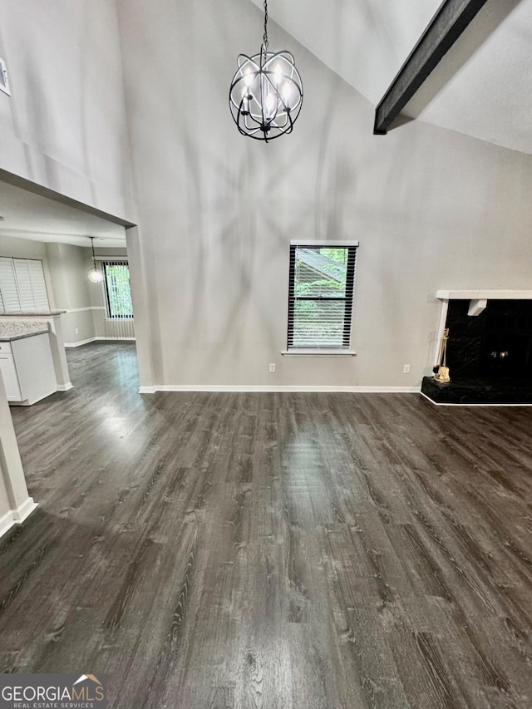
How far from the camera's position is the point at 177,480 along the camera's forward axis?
2342mm

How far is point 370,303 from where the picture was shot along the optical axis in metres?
3.95

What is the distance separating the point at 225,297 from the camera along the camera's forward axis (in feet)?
13.0

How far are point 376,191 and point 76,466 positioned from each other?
14.5ft

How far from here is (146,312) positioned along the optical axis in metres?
3.92

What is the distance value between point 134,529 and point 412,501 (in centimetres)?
194

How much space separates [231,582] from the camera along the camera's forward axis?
5.08 feet

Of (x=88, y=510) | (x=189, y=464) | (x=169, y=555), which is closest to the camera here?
(x=169, y=555)

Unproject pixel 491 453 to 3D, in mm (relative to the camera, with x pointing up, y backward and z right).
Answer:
(-933, -2752, 2129)

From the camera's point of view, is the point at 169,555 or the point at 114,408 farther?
the point at 114,408

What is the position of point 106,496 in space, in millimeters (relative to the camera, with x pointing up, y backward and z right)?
(-1057, -2170, -1184)

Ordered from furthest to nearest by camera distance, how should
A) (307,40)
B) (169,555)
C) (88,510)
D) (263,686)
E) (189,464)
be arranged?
1. (307,40)
2. (189,464)
3. (88,510)
4. (169,555)
5. (263,686)

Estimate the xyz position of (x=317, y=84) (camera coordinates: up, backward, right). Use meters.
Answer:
(3.16, -3.41, 0.61)

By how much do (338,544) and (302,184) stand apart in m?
3.78

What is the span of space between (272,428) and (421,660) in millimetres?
2095

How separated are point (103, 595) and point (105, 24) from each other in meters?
4.96

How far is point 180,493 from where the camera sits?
7.23 feet

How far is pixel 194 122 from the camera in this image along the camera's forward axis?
138 inches

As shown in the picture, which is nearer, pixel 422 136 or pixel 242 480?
pixel 242 480

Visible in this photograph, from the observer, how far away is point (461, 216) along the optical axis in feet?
12.1

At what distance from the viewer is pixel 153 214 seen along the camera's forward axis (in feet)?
12.2

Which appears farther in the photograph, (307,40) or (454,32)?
(307,40)

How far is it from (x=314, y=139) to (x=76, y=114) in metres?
2.50
